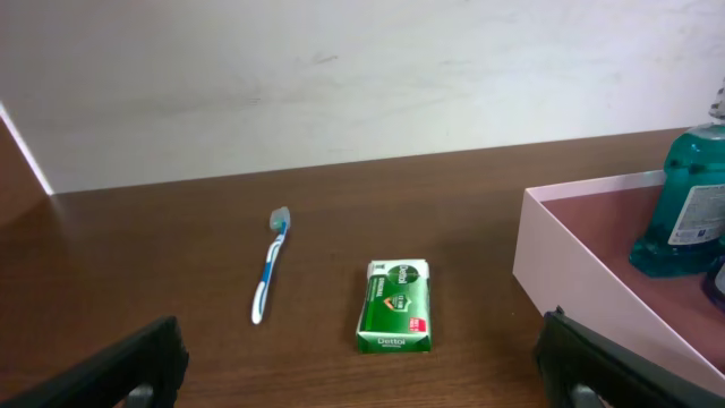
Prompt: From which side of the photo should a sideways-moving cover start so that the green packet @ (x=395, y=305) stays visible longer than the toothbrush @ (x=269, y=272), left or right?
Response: left

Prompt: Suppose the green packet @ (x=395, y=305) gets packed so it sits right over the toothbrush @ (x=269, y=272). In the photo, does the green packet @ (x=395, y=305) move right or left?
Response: left

